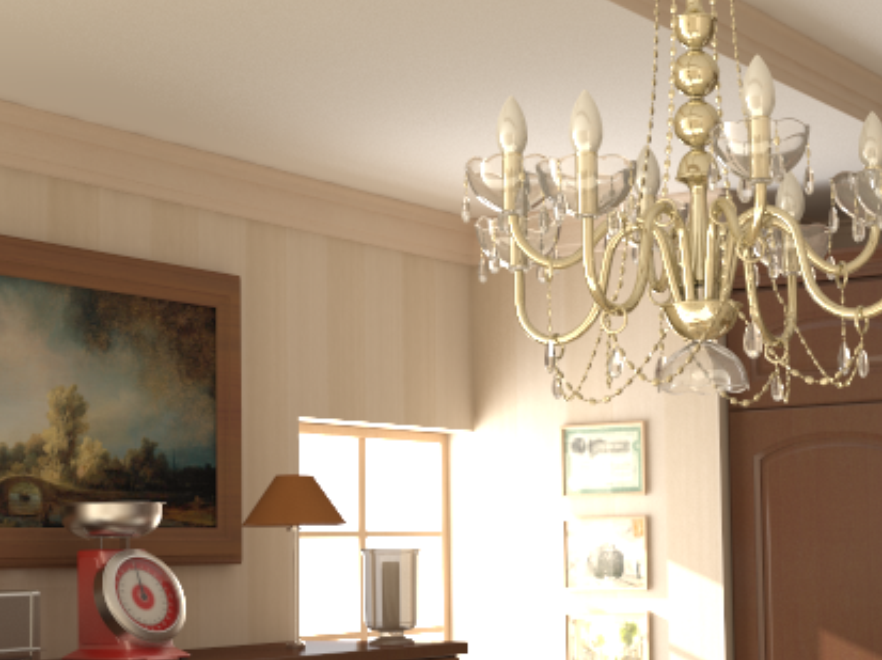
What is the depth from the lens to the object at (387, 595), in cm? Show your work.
Edge pixels: (389, 547), (389, 644)
Real size parallel to the image plane ≈ 22.3 cm
Size in the image = 644 − 547 = 97 px
Focal length ≈ 1890 px
Distance from the camera = focal length × real size / size in the image = 1890 × 22.3 / 97 = 434.5 cm
